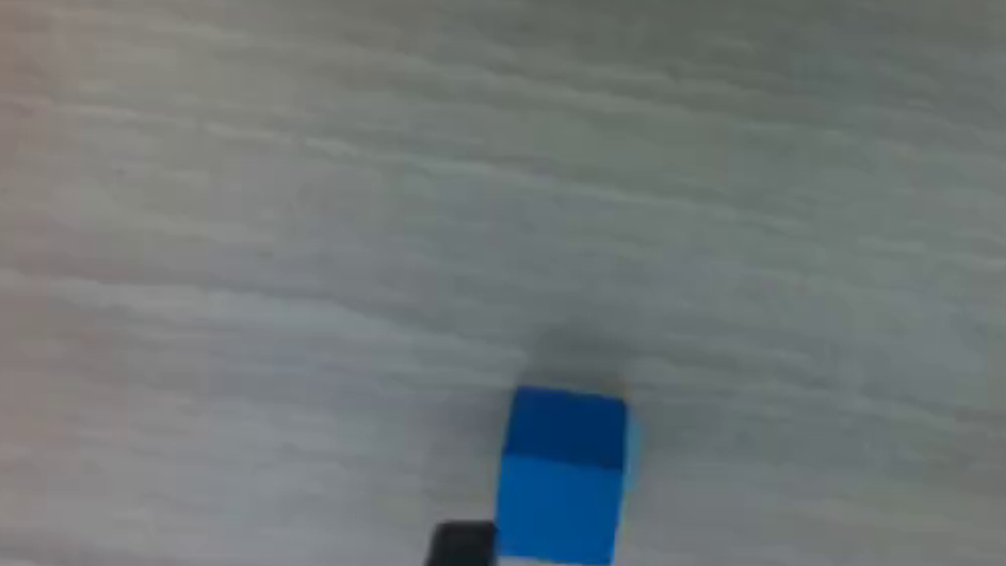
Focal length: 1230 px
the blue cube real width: 2.5 centimeters
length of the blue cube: 3.5 centimeters
